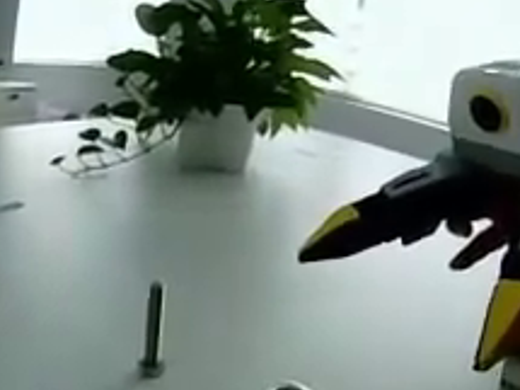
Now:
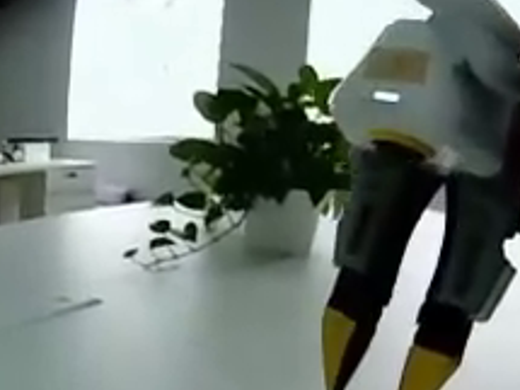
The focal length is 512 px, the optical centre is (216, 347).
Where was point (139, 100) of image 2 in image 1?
[88, 24]
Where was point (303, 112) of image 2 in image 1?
[248, 30]
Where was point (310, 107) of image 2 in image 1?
[256, 27]
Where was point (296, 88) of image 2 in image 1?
[242, 6]
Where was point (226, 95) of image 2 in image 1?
[169, 9]
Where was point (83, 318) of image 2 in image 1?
[2, 220]
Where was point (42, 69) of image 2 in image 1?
out of view
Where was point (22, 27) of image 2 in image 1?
out of view
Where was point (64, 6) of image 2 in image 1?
out of view
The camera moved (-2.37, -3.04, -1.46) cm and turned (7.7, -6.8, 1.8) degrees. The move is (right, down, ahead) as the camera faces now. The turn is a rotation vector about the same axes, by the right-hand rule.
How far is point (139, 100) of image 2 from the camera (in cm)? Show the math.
In image 1: (88, 24)
Lens distortion: too large to triangulate
Depth by eye ≈ 332.9 cm
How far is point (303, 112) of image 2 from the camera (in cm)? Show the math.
In image 1: (248, 30)
Lens distortion: too large to triangulate
Depth by eye ≈ 82.2 cm
